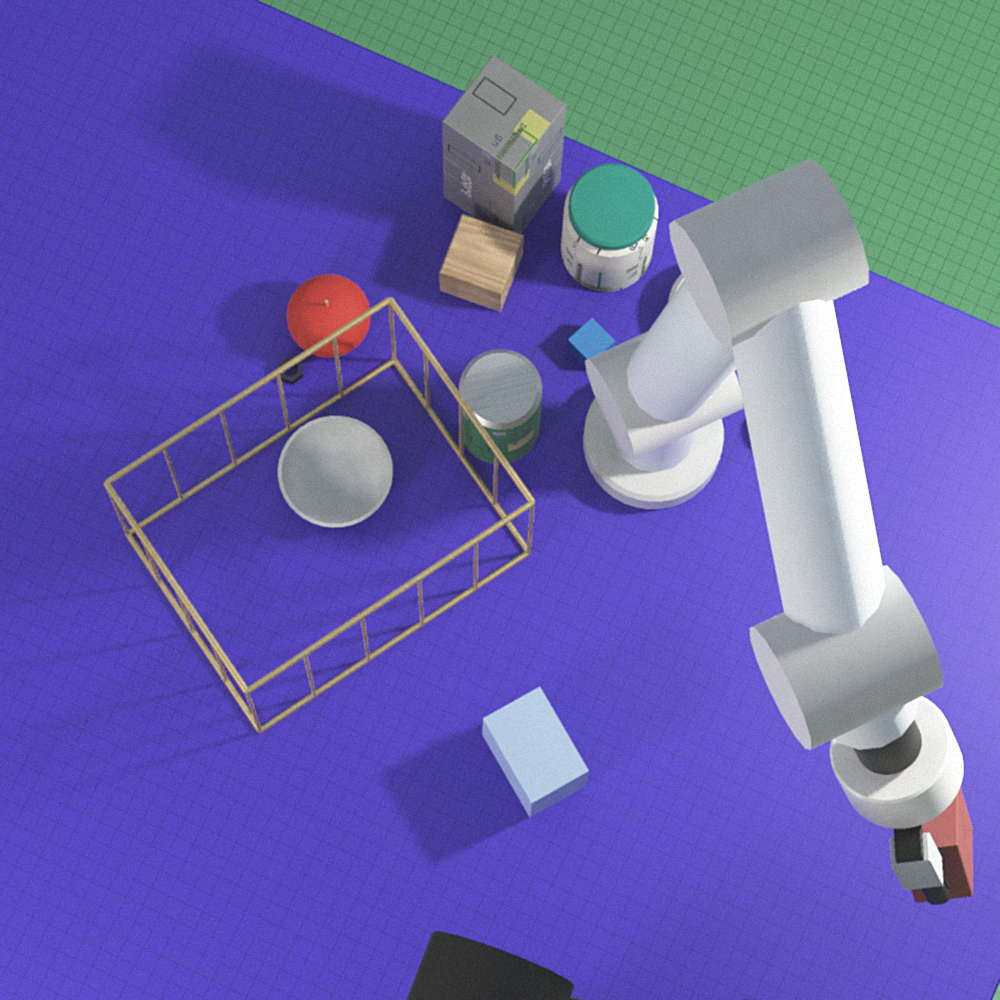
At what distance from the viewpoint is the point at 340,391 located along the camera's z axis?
9.540 ft

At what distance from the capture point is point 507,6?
12.376ft

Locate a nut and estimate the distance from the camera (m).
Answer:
(291, 378), 2.919 m

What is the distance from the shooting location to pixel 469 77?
375.3 centimetres

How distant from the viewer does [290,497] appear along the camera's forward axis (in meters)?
2.882

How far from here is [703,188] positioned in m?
3.727

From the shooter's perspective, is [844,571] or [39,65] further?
[39,65]

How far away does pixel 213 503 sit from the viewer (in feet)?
9.530

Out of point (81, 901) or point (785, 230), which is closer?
point (785, 230)

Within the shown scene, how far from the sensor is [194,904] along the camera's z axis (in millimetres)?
2828

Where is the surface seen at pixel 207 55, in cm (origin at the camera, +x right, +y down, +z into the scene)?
(-24.8, -37.6, 299.5)

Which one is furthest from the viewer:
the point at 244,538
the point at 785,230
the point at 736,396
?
the point at 244,538

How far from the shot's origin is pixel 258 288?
2948 mm

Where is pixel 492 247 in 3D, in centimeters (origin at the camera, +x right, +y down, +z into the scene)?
(-0.6, -20.7, 290.2)

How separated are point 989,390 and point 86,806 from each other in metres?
0.816

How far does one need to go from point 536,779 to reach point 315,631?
236 millimetres

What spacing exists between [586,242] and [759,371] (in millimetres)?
688

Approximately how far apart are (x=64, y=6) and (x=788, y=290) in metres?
1.058

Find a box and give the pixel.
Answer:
(503, 147)
